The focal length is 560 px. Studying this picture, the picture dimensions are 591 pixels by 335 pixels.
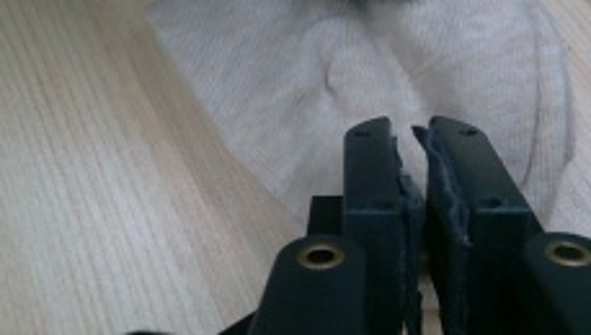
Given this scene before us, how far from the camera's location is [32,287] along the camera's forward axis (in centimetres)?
13.1

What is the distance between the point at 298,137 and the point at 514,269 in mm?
54

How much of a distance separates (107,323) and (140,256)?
0.049 ft

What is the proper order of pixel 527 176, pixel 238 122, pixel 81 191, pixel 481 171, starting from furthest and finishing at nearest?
pixel 81 191 → pixel 238 122 → pixel 527 176 → pixel 481 171

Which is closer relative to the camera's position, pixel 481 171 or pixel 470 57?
pixel 481 171

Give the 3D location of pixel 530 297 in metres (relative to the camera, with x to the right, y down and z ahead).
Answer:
(0.025, 0.014, 0.058)

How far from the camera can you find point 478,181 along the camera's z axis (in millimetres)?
70

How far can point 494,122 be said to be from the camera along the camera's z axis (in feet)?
0.313

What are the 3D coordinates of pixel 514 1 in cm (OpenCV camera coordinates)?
(4.2, -3.2, 10.1)

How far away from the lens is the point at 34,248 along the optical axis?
13.5 cm

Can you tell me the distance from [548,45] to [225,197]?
0.254ft

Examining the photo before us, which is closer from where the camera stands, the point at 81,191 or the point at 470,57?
the point at 470,57

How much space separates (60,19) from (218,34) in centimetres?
5.4

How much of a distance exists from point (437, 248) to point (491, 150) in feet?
0.053

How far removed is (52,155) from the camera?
14.3cm

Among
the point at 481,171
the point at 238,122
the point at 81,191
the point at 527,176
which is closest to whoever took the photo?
the point at 481,171

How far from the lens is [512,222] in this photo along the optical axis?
0.064 m

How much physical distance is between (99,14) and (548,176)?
125mm

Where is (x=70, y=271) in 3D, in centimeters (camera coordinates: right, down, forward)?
(-4.9, 2.3, 13.2)

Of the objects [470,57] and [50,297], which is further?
[50,297]

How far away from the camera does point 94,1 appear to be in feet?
0.525

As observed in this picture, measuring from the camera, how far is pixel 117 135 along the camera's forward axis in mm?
143

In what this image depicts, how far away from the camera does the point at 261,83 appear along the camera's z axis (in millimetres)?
118
